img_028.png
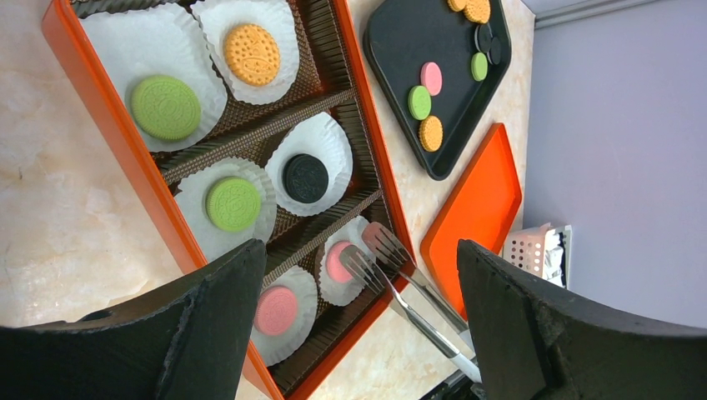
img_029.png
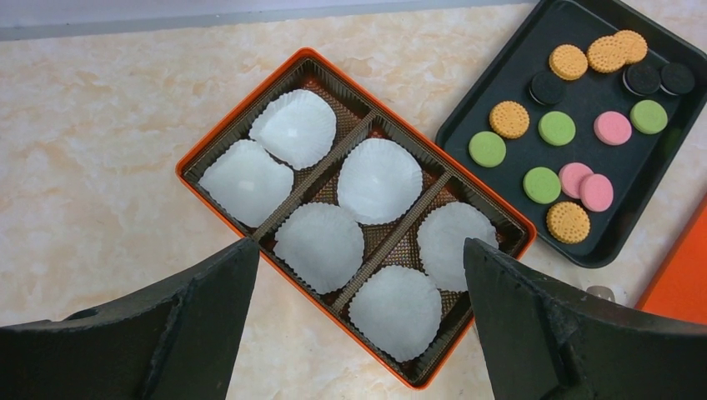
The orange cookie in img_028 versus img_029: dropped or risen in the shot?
Risen

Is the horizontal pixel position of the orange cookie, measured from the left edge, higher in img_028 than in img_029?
No

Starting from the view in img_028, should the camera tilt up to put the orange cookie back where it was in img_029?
Yes

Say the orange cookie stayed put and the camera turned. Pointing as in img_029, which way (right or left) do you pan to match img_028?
Right

